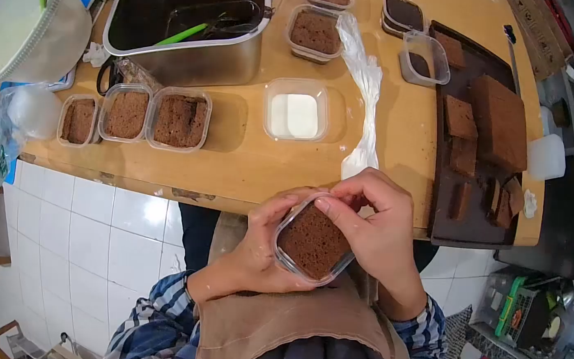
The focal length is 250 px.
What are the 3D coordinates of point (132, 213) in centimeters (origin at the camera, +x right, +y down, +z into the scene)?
(-70.4, 16.1, 99.9)

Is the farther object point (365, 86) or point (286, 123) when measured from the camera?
point (286, 123)

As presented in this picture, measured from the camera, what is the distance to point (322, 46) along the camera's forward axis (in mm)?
288

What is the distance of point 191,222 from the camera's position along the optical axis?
505mm

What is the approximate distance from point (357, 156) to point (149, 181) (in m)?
0.27

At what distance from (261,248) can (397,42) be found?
0.36 metres

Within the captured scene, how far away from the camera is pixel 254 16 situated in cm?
31.1

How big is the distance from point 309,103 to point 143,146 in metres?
0.23

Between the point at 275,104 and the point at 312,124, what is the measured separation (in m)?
0.05

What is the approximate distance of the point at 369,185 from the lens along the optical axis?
20.5 centimetres

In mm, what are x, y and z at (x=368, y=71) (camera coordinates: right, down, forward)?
(102, -127, 273)

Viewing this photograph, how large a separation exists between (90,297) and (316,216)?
4.677 feet

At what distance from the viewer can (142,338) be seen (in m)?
0.21

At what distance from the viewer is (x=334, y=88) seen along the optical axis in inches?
12.78

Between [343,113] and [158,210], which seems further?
[158,210]

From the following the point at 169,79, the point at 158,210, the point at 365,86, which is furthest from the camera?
the point at 158,210

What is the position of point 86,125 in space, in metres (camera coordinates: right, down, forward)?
(-0.271, -0.074, 0.258)

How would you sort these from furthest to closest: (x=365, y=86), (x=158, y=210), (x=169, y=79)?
(x=158, y=210) > (x=169, y=79) > (x=365, y=86)

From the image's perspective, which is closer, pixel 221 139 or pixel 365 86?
pixel 365 86

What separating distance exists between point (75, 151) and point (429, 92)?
57.2cm

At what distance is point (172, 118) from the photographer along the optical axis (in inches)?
10.74

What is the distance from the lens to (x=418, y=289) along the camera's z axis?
0.755 feet

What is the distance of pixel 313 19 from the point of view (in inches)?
11.36
